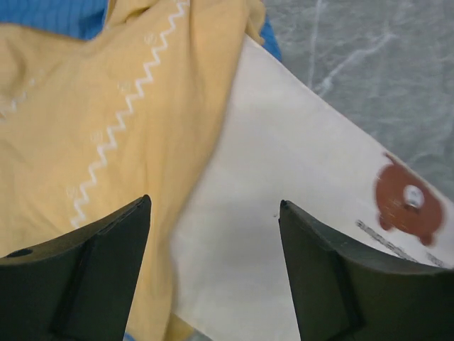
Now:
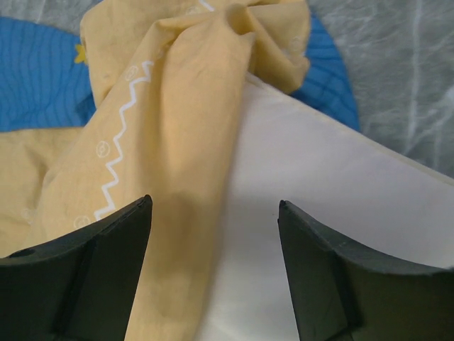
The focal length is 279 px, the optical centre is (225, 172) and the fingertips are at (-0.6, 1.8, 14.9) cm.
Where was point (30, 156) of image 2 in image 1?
[11, 49]
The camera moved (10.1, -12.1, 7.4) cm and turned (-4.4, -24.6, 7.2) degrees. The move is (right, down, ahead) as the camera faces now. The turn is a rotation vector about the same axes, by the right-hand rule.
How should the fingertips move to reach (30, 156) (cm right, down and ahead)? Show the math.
Match in image 1: (11, 49)
Lens distortion: small
Without the rotation = (11, 49) rotated by (4.4, 24.6, -7.2) degrees = (146, 67)
Disparity in x = 146 − 30 = 116 px
Pixels from centre = 146 − 225 = -79 px
Depth = (focal length × move right − pixels from centre × move ahead) / disparity = (279 × 10.1 − (-79) × 7.4) / 116 = (2817.9 − (-584.6)) / 116 = 3402.5 / 116 = 29.3 cm
Right of the camera ≈ -20.8 cm
Down from the camera ≈ -1.7 cm
From the fingertips = (right, down, depth) − fingertips = (-20.8, -1.7, 29.3) − (-0.6, 1.8, 14.9) = (-20.2, -3.5, 14.4) cm
Would the fingertips close on that exact spot? no
